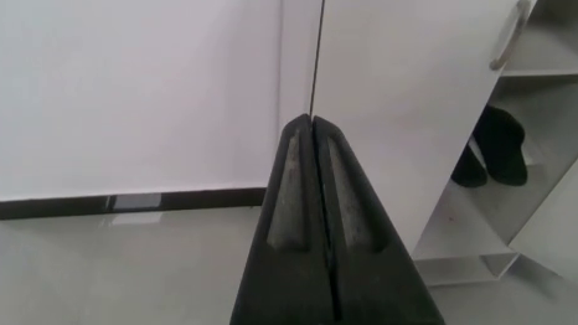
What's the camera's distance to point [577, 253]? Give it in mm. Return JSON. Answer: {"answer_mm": 752}
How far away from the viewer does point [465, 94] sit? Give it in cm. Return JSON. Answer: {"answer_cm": 53.5}
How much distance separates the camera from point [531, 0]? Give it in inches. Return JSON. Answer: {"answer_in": 17.4}
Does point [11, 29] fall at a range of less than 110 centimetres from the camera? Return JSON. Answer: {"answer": true}
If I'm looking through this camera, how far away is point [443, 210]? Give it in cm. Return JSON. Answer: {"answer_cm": 87.8}
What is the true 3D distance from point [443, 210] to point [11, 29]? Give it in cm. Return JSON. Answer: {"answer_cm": 86.5}
